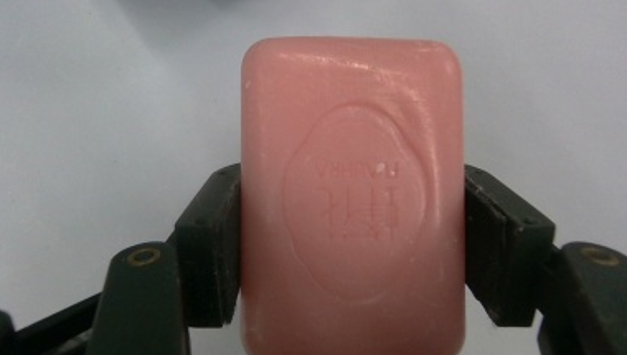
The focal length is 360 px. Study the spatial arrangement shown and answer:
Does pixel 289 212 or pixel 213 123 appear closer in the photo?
pixel 289 212

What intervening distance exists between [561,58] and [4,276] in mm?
258

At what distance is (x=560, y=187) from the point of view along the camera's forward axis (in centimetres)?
15.8

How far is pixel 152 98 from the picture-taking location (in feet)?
0.503

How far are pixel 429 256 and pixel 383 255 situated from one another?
0.010 meters

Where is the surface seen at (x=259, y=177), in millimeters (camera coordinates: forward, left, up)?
(81, 12, 0)

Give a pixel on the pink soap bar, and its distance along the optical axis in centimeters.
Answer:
(352,197), 8.0 centimeters

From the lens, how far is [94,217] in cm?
14.4

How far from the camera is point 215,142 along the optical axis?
0.151m

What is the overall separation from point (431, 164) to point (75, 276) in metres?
0.139

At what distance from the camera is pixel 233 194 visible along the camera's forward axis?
0.262 ft

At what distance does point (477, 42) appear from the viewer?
0.167 metres

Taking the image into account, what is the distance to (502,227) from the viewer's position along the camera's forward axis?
0.235 ft

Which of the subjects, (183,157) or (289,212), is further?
(183,157)

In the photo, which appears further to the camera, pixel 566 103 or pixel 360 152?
pixel 566 103

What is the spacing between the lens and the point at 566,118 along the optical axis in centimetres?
16.3

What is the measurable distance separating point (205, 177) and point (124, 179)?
3.3 cm

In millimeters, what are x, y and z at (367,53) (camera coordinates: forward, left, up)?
(81, -12, 28)
